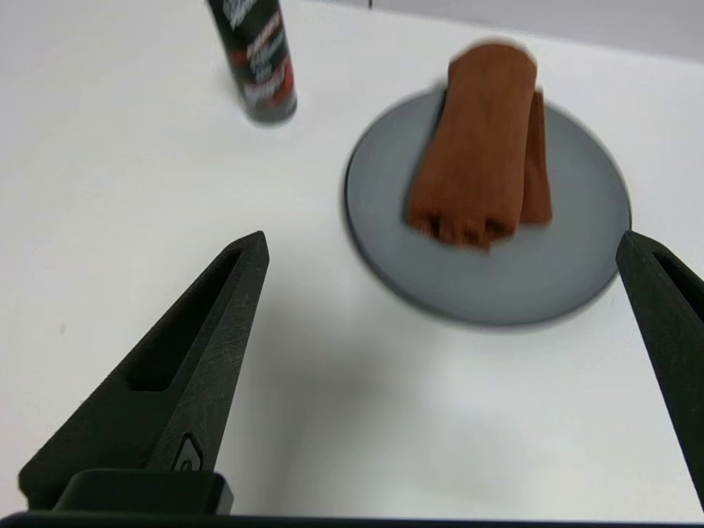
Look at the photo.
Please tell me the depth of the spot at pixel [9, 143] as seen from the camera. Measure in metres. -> 0.419 m
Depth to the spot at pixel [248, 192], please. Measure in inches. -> 15.6 in
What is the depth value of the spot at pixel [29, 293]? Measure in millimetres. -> 349 mm
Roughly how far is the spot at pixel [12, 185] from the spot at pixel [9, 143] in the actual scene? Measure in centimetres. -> 4.7 cm
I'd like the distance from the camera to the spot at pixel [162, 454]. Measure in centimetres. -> 7.4 cm
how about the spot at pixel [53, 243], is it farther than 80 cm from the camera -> No
